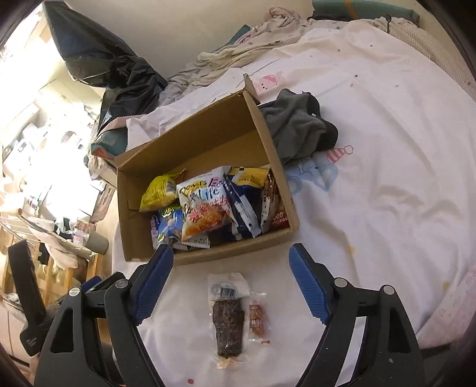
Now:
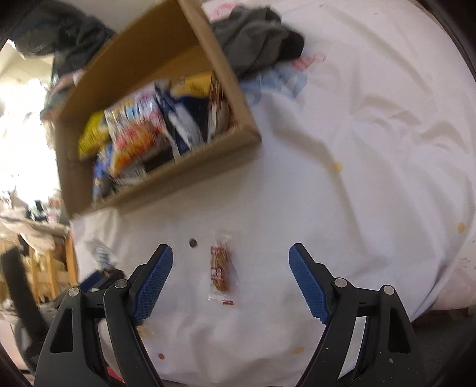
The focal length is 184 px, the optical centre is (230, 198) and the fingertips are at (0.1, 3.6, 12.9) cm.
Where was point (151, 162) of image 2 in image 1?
[213, 232]
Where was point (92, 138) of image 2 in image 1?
[156, 197]
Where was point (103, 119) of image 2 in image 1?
[170, 186]
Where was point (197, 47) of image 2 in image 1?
[252, 134]
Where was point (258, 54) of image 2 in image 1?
[301, 147]
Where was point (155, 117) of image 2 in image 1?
[225, 202]
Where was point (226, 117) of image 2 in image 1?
[276, 206]
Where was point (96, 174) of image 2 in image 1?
[160, 230]
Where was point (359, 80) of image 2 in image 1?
[378, 170]
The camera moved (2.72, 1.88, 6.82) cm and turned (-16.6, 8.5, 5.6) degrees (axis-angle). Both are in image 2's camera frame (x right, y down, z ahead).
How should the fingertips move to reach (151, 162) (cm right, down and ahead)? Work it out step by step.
Same point in image 1: (213, 232)
Lens distortion: too large to triangulate
Depth ~ 19.3 cm
Right of the camera ~ -8.9 cm
Down from the camera ~ -4.0 cm
From the fingertips = (right, down, depth) - fingertips = (-8.9, -4.0, 19.3) - (0.1, 3.6, 12.9) = (-9.0, -7.6, 6.4) cm
Between the fingers? no
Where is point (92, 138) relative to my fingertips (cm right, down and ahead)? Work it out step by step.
Same point in image 1: (156, 197)
Lens distortion: too large to triangulate
Depth ~ 20.4 cm
Right of the camera ~ -20.4 cm
Down from the camera ~ -8.8 cm
From the fingertips = (right, down, depth) - fingertips = (-20.4, -8.8, 20.4) - (0.1, 3.6, 12.9) = (-20.5, -12.4, 7.5) cm
Between the fingers? no
